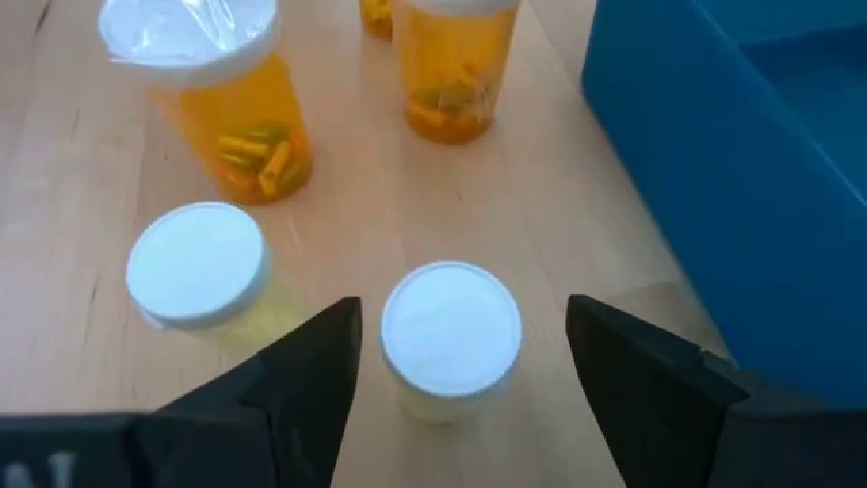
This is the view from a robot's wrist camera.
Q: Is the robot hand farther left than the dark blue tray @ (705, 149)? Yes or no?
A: yes
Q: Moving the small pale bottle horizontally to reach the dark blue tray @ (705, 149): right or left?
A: right
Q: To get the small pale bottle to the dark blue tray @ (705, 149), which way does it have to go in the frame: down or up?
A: up
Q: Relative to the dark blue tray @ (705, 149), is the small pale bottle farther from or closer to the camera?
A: closer
